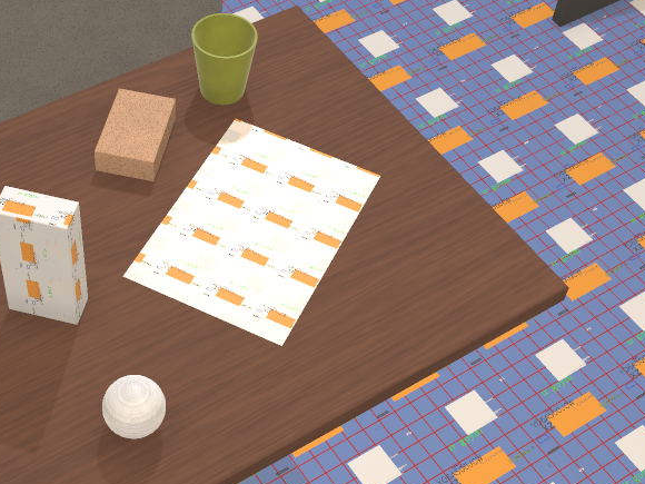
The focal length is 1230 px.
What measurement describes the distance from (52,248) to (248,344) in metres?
0.256

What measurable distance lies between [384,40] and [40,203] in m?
1.733

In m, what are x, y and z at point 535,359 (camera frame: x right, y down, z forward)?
(0.408, 0.226, 2.378)

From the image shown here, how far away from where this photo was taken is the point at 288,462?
2.190 meters

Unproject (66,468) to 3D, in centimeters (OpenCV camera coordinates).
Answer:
(-27.1, 24.0, 129.0)

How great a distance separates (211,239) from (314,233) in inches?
5.00

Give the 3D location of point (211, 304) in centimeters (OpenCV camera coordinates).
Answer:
(-13.0, 7.3, 143.9)

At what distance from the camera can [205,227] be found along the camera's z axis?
1.510 meters

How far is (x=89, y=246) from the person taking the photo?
1475 millimetres

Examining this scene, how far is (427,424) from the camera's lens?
226.6 centimetres

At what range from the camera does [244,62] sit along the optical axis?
158.3 centimetres

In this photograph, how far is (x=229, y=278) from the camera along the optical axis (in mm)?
1465

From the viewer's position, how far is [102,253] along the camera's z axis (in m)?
1.471

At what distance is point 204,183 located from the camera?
155.4cm

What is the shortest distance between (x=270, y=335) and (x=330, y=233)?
0.172 metres

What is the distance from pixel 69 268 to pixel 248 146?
366mm

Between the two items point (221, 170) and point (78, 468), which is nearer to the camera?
point (78, 468)

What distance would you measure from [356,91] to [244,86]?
158mm

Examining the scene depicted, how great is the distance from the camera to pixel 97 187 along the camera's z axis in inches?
60.38
